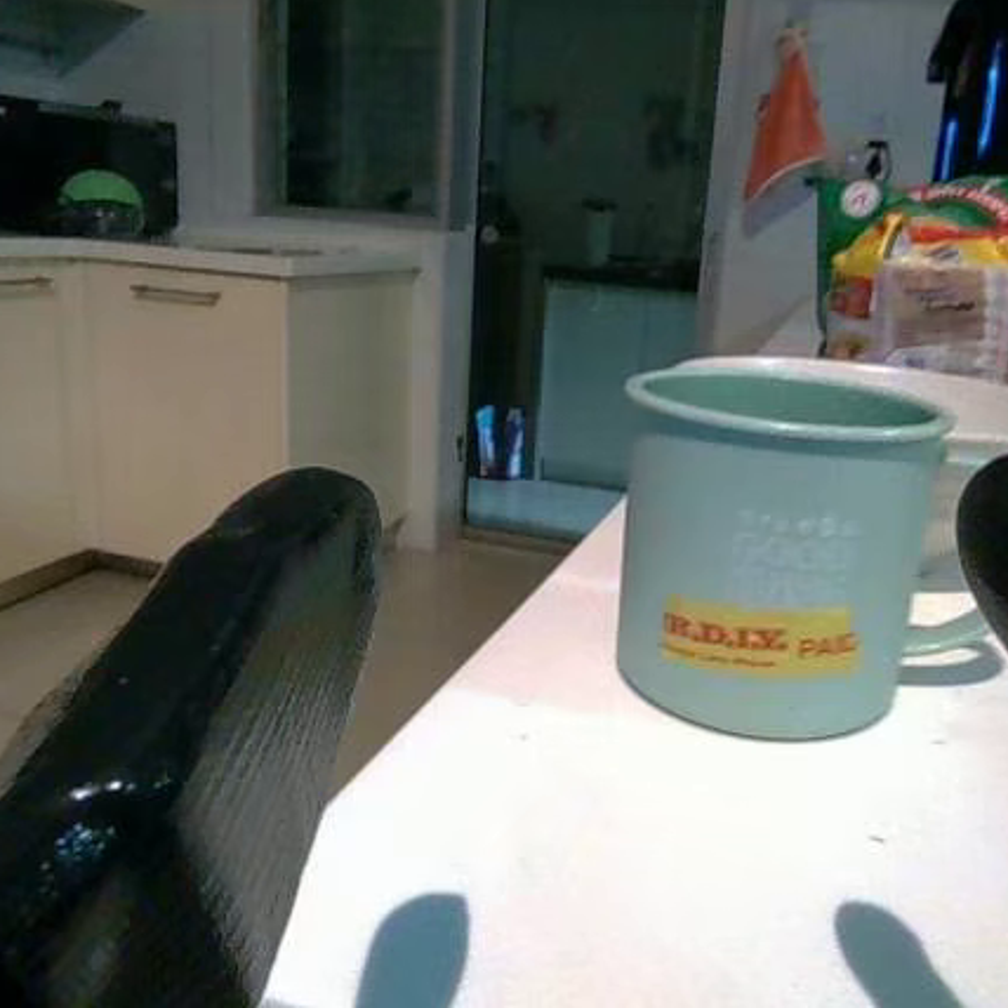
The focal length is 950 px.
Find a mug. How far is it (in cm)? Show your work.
Position in the image: (780, 556)
Endpoints: (623, 533), (917, 570)
Size in pixels = √((917 - 623)² + (570 - 533)²) = 296 px
Real size ≈ 7.7 cm
Depth = focal length × real size / size in pixels = 950 × 7.7 / 296 = 24.7 cm
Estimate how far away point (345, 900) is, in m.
0.171
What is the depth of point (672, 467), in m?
0.234
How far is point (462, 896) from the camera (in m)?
0.174
